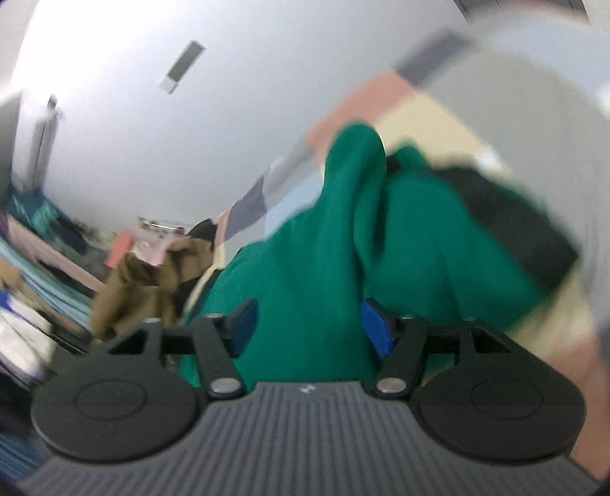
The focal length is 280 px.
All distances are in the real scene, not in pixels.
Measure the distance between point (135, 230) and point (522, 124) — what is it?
7.750ft

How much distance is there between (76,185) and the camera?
167.5 cm

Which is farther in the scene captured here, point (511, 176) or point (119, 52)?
point (119, 52)

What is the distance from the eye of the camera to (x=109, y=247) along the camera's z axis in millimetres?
1830

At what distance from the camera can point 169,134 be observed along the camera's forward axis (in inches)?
61.54

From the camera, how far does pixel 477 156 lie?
26.8cm

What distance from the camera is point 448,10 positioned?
1.110 meters

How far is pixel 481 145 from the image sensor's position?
26.8cm

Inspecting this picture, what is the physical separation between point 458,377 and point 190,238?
0.743m

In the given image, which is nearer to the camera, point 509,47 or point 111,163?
point 509,47

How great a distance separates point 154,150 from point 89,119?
1.891 feet

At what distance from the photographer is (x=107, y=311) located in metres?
0.603

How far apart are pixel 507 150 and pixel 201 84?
1620 millimetres

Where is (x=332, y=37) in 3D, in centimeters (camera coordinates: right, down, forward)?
(12.0, -107.4, 127.7)

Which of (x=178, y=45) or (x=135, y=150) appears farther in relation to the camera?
(x=135, y=150)

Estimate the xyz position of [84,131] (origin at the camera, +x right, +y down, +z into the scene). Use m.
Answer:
(-1.571, -0.727, 1.422)

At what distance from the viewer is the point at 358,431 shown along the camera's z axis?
4.4 centimetres
